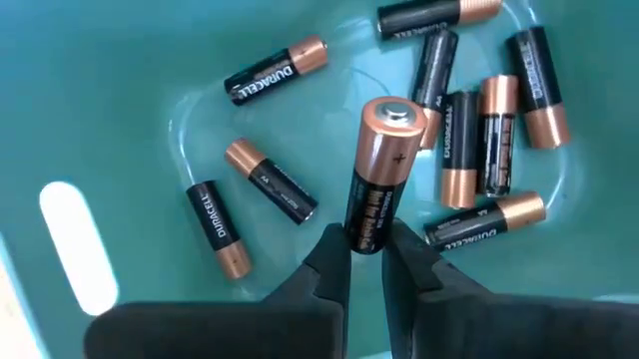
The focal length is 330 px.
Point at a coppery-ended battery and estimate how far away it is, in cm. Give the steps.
Location: (301, 59)
Endpoints: (227, 93), (326, 46)
Span in pixels = sqrt((326 - 227)**2 + (93 - 46)**2) = 110 px
Actual span ~ 4.9 cm
Distance from the camera = focal length * actual span / span in pixels = 330 * 4.9 / 110 = 14.7 cm
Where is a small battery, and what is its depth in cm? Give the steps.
Location: (258, 169)
Endpoints: (232, 145), (310, 215)
Span in pixels = sqrt((310 - 232)**2 + (215 - 145)**2) = 105 px
Actual span ~ 4.8 cm
Distance from the camera = focal length * actual span / span in pixels = 330 * 4.8 / 105 = 15.1 cm
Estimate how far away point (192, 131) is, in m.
0.161
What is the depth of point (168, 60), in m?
0.132
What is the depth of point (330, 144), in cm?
15.3
